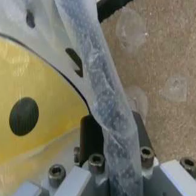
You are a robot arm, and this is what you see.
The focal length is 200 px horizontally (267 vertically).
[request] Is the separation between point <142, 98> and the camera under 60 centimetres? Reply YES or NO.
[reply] YES
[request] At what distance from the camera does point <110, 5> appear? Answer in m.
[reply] About 0.489 metres
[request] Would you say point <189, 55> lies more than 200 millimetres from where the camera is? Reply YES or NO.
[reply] YES
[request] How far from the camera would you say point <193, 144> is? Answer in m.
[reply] About 0.380 metres
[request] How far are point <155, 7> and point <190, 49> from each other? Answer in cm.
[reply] About 11.0 centimetres
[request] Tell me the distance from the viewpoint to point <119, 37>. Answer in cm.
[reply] About 48.7 centimetres
